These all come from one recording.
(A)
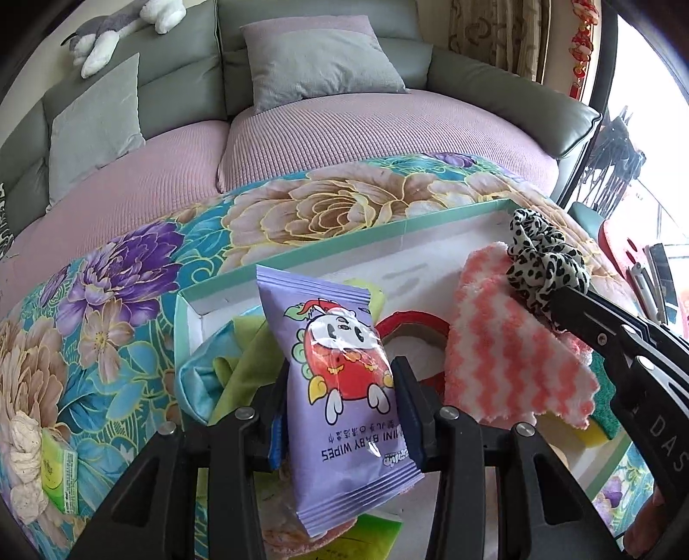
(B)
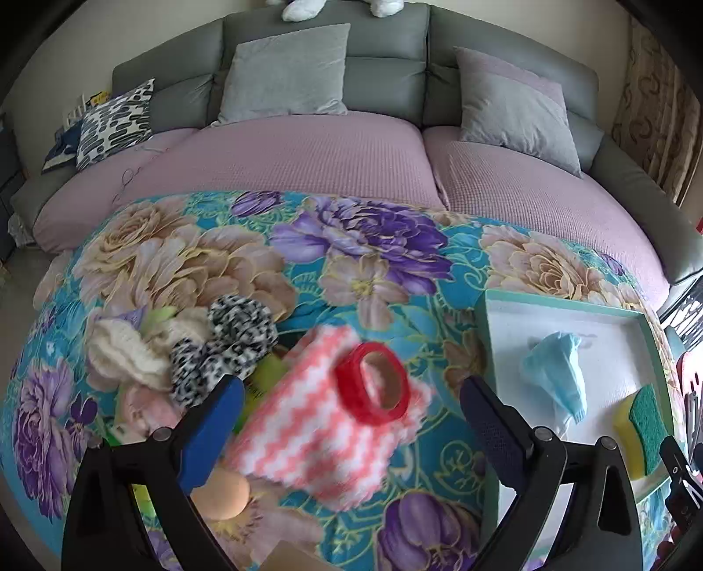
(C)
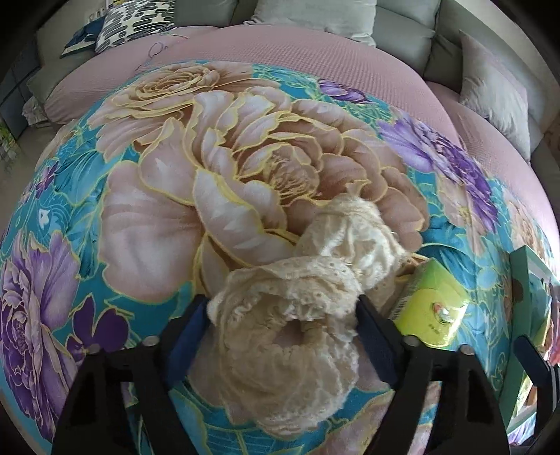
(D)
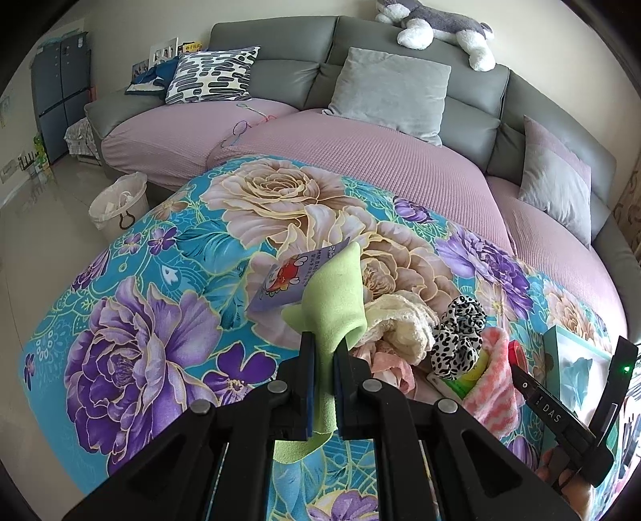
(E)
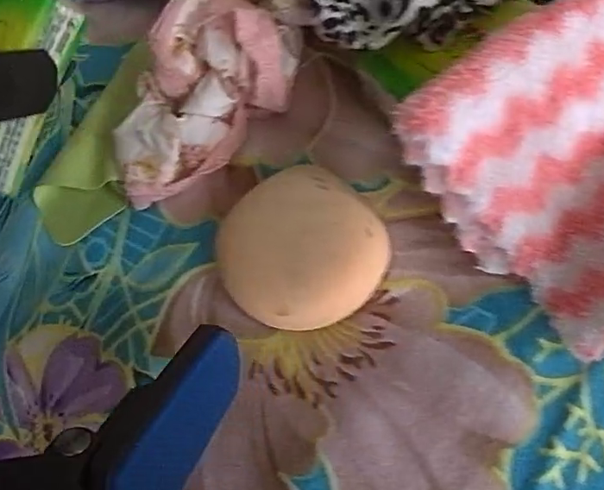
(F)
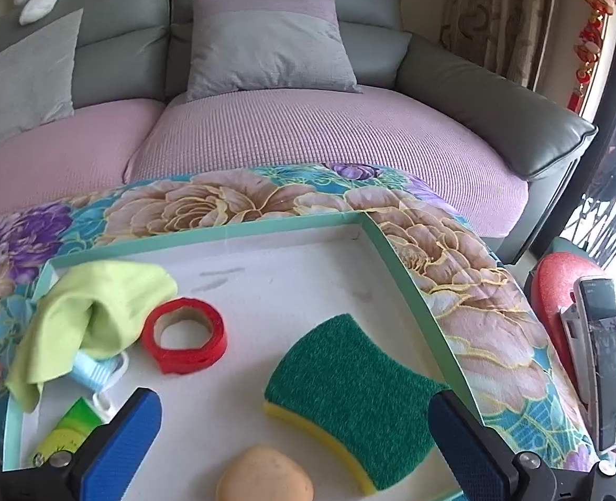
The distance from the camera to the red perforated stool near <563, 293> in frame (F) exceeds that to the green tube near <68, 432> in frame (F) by 0.173 m.
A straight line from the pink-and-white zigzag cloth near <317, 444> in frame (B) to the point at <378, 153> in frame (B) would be 0.490 m long.
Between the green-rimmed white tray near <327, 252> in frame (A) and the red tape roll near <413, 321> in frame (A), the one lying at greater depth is the green-rimmed white tray.
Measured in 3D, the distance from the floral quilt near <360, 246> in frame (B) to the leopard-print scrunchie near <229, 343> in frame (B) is 0.179 m.
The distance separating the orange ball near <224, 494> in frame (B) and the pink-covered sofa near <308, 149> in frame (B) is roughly 0.528 m.
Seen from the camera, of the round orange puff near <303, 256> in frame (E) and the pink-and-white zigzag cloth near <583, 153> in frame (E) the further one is the round orange puff.
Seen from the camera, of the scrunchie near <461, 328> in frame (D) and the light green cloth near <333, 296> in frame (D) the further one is the scrunchie.
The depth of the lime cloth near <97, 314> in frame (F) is 0.162 m.
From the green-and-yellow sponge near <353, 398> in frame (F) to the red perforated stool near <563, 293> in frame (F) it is 0.322 m.
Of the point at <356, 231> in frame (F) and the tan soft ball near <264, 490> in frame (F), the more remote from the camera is the point at <356, 231> in frame (F).
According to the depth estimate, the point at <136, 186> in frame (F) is 0.362 m from the camera.
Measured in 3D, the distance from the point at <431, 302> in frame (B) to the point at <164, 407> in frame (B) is 0.243 m.
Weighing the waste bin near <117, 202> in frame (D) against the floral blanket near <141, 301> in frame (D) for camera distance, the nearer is the floral blanket.
